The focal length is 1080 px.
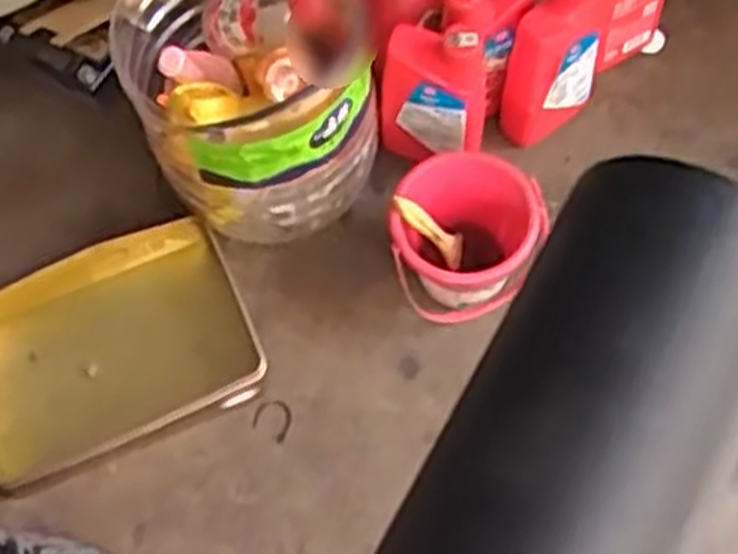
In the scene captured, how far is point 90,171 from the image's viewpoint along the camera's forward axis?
130.9 cm

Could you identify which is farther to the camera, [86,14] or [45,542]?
[86,14]

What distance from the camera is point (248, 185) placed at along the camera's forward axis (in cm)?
111.1

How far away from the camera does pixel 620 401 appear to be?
0.083 meters

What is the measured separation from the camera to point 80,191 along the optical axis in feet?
4.326

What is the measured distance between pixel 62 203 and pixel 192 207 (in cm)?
20.9

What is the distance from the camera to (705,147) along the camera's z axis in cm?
130.9

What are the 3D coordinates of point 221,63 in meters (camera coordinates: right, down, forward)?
(-0.166, -0.239, 1.199)

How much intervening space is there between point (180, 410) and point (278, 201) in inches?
9.75

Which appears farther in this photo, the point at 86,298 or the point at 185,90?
the point at 86,298

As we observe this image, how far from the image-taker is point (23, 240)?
1.319 m

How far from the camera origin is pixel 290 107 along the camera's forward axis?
3.352 feet

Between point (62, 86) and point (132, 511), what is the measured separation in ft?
1.697

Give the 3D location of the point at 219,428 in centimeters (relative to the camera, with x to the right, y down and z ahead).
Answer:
(-16.3, 16.5, 118.4)

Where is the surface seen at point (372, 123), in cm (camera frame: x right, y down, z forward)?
(0.4, -17.4, 121.5)

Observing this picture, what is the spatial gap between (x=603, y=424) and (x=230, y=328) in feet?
3.753

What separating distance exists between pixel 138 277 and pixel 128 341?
75mm

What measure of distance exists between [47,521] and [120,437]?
0.372ft

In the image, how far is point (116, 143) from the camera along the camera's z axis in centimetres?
129.4

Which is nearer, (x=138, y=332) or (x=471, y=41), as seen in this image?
(x=471, y=41)

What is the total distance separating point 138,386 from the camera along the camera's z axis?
1.218m
